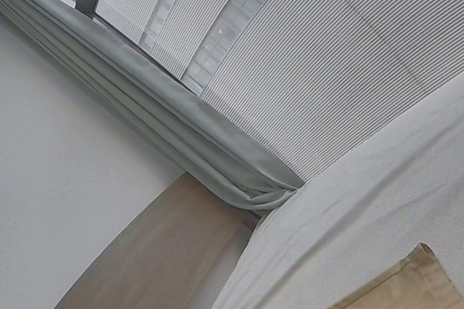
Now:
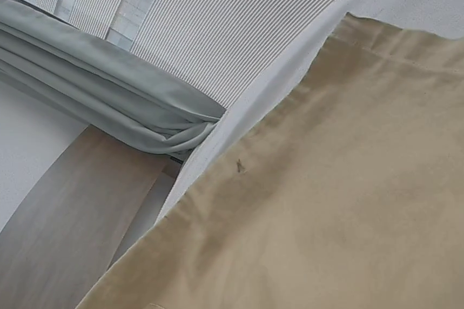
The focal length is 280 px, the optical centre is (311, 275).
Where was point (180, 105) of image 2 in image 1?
[266, 173]
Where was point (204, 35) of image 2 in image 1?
[294, 117]
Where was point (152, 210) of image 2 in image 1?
[230, 255]
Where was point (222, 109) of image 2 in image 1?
[300, 182]
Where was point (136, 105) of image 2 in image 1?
[230, 166]
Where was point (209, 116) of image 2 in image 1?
[289, 185]
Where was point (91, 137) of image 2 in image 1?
[187, 183]
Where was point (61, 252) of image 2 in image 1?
[154, 277]
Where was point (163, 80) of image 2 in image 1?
[255, 150]
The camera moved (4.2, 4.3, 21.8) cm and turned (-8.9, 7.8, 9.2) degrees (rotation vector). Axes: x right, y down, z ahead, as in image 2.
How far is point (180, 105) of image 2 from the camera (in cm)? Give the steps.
In image 1: (266, 173)
Lens distortion: too large to triangulate
Depth by eye ≈ 93.6 cm
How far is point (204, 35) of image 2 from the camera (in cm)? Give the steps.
In image 1: (294, 117)
Lens distortion: too large to triangulate
Depth by eye ≈ 81.3 cm
